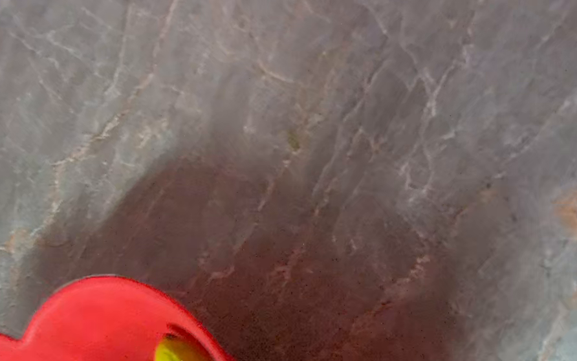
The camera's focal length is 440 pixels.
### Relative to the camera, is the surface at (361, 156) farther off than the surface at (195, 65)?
nope

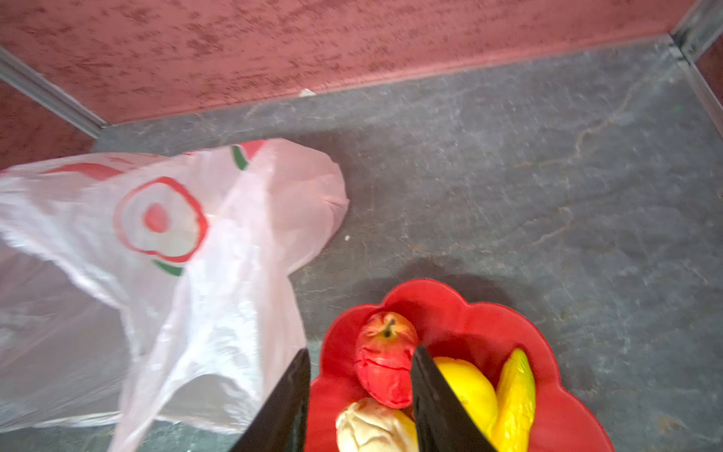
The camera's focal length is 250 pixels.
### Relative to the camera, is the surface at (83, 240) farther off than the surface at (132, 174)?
nope

